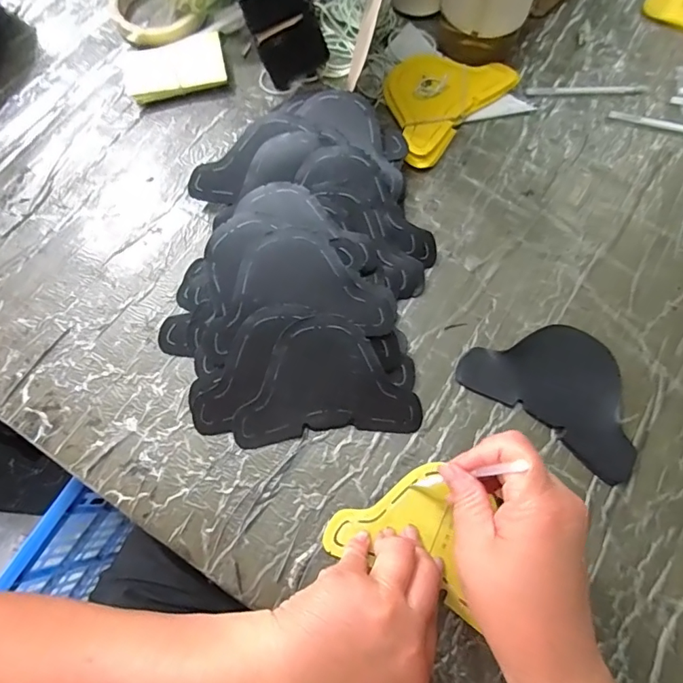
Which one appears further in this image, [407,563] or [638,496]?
[638,496]

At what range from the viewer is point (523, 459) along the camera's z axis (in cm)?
24.9

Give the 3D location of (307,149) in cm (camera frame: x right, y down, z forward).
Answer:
(-2.8, -15.5, 39.0)

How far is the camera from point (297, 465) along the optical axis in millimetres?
347

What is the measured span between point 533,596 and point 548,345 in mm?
192

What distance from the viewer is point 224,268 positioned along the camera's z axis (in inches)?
14.31

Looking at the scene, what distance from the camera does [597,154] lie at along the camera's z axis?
43.1cm

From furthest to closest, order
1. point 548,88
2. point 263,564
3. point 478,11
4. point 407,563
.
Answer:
point 548,88, point 478,11, point 263,564, point 407,563

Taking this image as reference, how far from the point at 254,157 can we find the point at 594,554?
1.276 feet

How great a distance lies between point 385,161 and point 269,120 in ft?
0.337

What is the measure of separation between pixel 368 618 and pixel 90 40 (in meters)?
0.576

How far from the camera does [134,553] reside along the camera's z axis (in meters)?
0.429

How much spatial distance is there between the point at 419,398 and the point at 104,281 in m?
0.273

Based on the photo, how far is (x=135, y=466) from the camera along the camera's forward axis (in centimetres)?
34.6

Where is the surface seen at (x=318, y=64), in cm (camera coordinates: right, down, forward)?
(-2.2, -26.3, 45.8)

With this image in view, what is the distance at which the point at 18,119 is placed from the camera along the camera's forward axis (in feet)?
1.499

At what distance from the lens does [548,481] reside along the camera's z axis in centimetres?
24.8

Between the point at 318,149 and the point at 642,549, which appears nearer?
the point at 642,549

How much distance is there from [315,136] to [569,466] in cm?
31.9

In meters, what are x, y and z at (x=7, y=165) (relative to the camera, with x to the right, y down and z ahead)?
(-0.305, -0.160, 0.440)

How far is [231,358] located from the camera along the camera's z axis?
0.352 m

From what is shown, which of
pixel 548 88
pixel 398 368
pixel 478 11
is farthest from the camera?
pixel 548 88
